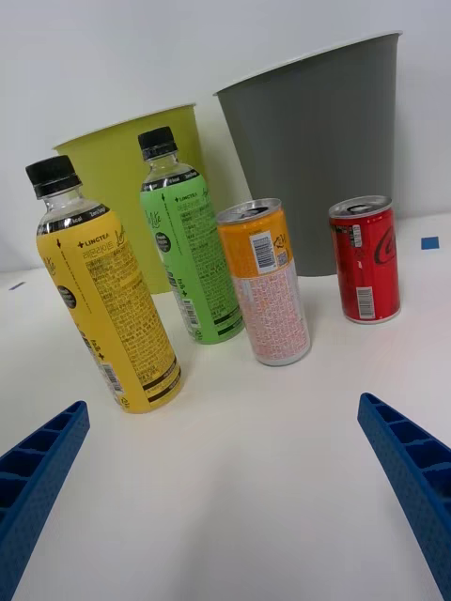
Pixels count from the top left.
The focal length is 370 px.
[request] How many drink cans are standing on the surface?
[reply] There are two drink cans.
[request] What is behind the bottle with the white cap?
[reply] No bottle has a white cap; both caps are black.
[request] Tell me by how much the surface at (77, 172) is farther from the camera than the orange can at (264, 280). (in m)
[reply] approximately 0.18 m
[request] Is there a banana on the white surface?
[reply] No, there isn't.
[request] Please report the distance between the lens and the surface at (361, 383). (in m)
[reply] approximately 0.27 m
